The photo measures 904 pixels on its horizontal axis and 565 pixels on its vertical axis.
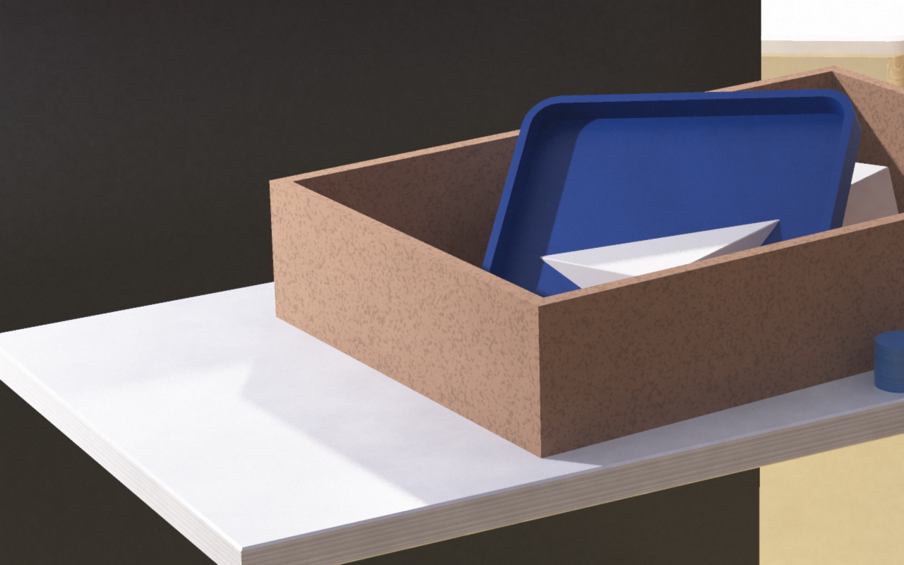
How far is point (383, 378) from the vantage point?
259.5 centimetres

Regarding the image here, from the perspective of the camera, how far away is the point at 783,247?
8.206ft

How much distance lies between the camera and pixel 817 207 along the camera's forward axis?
2.644 metres

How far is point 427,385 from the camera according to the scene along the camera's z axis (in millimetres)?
2548

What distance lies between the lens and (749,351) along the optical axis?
2.508m

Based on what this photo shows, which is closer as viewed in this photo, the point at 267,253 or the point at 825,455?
the point at 267,253

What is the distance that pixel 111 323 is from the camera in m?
2.739

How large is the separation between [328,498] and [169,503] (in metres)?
0.121

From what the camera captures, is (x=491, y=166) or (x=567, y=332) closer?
(x=567, y=332)

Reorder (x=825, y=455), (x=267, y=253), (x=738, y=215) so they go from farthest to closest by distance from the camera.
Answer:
(x=825, y=455)
(x=267, y=253)
(x=738, y=215)

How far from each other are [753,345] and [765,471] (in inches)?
63.22

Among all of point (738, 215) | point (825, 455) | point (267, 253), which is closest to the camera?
point (738, 215)

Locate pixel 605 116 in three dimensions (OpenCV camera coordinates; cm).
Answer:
(13.1, -14.1, 277.6)

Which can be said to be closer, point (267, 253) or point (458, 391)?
point (458, 391)

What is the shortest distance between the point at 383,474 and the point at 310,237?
32.4 cm

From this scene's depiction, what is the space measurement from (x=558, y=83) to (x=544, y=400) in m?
0.856

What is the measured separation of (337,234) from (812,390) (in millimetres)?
403

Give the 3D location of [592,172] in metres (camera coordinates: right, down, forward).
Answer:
(0.119, -0.093, 2.748)

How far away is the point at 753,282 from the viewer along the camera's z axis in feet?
8.176

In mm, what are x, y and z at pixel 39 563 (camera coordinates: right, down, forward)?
(-392, 267, 3092)

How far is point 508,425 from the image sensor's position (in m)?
2.455

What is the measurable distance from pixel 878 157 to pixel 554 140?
347 mm

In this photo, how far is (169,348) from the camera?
8.782ft
